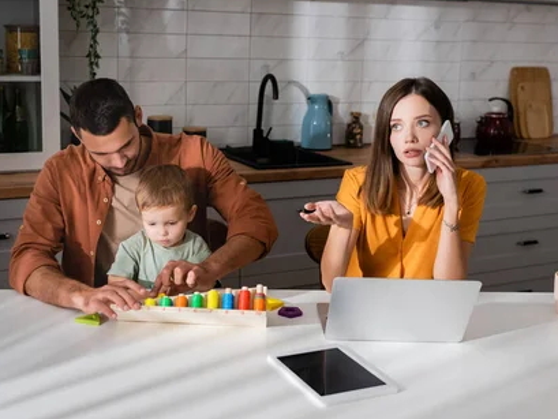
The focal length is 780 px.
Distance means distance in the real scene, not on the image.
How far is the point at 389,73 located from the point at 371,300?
256cm

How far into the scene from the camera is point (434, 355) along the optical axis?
1506mm

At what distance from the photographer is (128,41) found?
10.7ft

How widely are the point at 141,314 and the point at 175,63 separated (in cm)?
199

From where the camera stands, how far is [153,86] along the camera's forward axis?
336 cm

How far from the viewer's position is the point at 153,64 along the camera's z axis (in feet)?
11.0

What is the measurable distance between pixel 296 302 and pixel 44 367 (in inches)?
23.3

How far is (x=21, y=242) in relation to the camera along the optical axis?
183 cm

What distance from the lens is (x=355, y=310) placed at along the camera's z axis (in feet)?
5.04

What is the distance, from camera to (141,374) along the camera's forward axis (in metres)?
1.38

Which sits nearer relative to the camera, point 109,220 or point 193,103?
point 109,220

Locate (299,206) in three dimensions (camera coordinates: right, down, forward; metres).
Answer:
(0.08, -0.01, 3.14)

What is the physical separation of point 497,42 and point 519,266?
1.24m

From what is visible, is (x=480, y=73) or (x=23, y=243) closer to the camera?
(x=23, y=243)

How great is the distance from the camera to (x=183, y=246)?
1.76 meters

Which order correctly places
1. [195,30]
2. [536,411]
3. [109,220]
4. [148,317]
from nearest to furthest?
[536,411] → [148,317] → [109,220] → [195,30]

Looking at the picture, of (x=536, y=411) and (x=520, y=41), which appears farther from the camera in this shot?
(x=520, y=41)

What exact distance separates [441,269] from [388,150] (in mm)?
321

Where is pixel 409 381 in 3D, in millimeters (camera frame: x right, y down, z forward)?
(232, 304, 1394)

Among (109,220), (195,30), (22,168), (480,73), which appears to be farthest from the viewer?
(480,73)

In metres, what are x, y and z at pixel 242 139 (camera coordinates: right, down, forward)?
(-0.17, -0.32, 3.62)

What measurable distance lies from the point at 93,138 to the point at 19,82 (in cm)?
121

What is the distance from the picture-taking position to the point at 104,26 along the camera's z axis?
3214 millimetres
